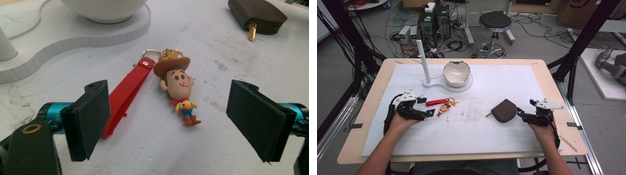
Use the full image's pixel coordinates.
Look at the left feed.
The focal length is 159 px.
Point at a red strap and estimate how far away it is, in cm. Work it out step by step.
Pixel: (125, 96)
Endpoints: (113, 90), (132, 100)
Apparent size = sqrt((132 - 113)^2 + (100 - 90)^2) = 21 px
Real size ≈ 2.2 cm
Distance from the camera = focal length * real size / apparent size = 159 * 2.2 / 21 = 16.7 cm
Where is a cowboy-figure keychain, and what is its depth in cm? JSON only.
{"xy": [178, 87], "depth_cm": 15.2}
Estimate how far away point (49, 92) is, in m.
0.155
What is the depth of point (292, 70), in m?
0.231
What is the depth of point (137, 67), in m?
0.182
